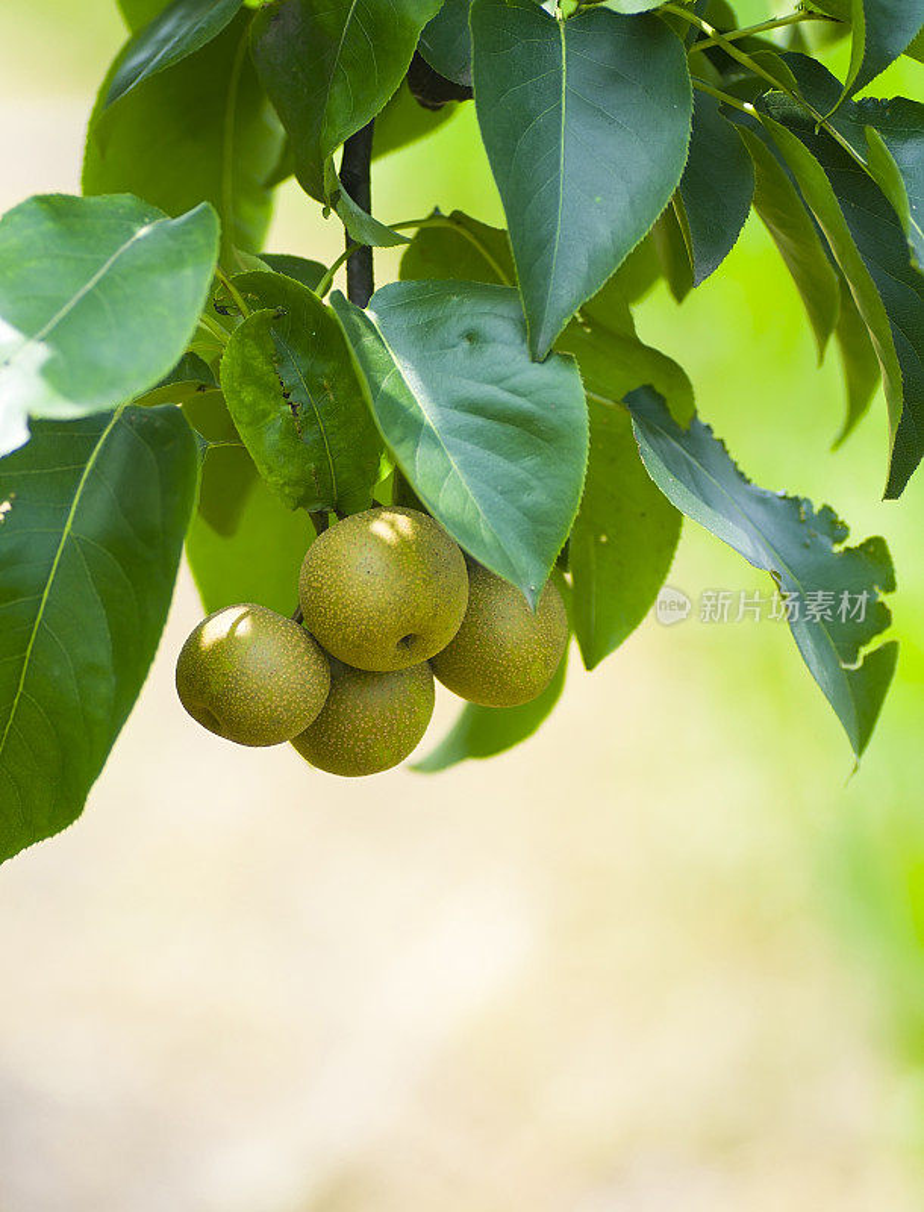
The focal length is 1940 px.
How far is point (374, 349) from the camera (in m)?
0.523
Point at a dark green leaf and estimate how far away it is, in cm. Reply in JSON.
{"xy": [867, 274], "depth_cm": 56.6}
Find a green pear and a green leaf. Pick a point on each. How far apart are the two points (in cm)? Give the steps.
Green pear: at (383, 588), depth: about 51.9 cm
Green leaf: at (785, 559), depth: about 62.4 cm
Difference across the image: about 12.5 cm
Depth difference = 62.4 - 51.9 = 10.5 cm
Total distance = sqrt(difference across the image^2 + depth difference^2) = sqrt(12.5^2 + 10.5^2) = 16.3 cm
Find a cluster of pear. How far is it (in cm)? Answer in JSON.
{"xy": [370, 646], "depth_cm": 53.0}
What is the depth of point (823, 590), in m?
0.623
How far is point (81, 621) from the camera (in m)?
0.525
